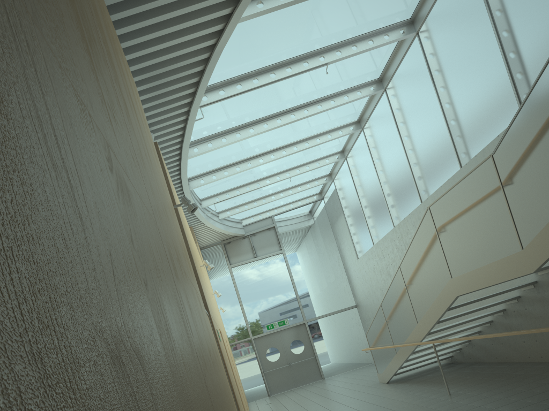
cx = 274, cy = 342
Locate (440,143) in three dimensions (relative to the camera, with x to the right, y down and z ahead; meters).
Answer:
(2.98, -3.54, 8.14)

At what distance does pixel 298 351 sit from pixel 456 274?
1035 cm

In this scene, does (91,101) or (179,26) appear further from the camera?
(179,26)

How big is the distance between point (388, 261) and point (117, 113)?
11124mm

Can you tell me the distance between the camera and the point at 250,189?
499 inches

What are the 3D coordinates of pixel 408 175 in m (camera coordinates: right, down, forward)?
(2.85, -3.53, 9.65)

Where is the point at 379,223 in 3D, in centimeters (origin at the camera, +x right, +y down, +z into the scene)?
(276, -312, 1200)

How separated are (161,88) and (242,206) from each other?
8.22 m

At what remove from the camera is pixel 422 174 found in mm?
9090

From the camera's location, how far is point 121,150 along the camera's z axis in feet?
4.65

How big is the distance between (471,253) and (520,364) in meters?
3.11

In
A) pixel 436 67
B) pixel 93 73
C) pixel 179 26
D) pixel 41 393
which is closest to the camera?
pixel 41 393

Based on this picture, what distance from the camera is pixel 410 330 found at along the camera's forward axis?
26.1 ft

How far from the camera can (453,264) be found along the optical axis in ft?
19.3

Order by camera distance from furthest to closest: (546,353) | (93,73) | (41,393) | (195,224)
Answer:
(195,224), (546,353), (93,73), (41,393)

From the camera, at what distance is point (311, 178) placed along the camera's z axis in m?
14.3

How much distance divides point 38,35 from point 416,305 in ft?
23.5

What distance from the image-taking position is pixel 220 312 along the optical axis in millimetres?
15848

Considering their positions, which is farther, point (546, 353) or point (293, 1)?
point (546, 353)

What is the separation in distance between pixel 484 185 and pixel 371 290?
30.8 feet

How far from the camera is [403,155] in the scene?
960 cm

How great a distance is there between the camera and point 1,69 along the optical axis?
1.66 ft

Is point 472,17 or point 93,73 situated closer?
point 93,73
